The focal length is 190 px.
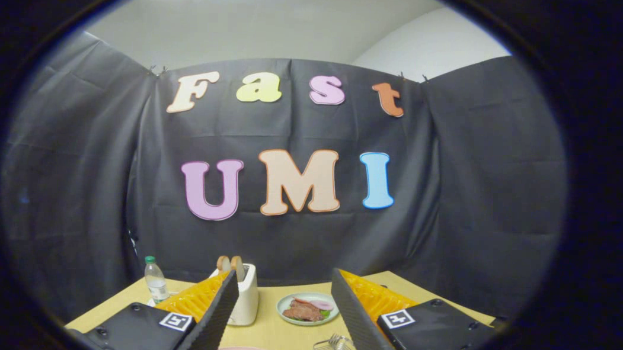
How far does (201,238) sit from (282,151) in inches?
23.03

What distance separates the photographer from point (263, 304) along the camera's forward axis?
49.3cm

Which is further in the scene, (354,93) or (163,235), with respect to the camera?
(354,93)

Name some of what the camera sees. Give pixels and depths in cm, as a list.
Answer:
- table (284, 336): 32.1 cm

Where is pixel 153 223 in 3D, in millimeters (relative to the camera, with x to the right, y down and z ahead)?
(-751, 245, 671)

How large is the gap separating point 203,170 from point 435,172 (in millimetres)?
1208

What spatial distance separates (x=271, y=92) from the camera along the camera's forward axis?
0.893 meters

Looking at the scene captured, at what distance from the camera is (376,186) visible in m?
0.899

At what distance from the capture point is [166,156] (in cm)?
74.1

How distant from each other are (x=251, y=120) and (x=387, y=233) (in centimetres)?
89.6

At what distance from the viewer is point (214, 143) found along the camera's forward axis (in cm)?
80.1

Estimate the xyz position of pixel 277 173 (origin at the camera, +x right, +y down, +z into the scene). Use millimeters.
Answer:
(-147, -7, 827)

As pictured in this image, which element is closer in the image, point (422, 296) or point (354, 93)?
point (422, 296)

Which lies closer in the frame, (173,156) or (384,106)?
(173,156)

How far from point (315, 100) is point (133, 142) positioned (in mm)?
1000

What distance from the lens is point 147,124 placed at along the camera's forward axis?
2.405 ft

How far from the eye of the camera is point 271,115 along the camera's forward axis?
87.1 centimetres

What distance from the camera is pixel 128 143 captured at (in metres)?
0.661
